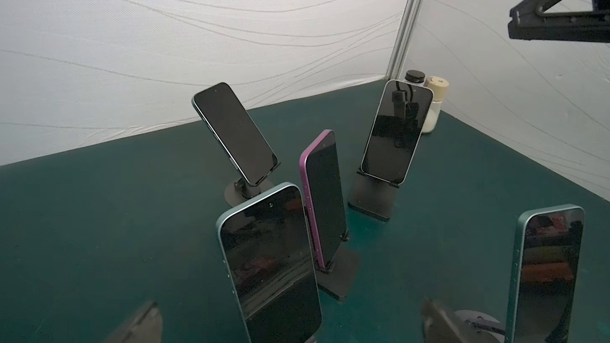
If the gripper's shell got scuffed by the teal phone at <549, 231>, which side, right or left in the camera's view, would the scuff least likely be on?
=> Left.
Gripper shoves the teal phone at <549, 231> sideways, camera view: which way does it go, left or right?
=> Right.
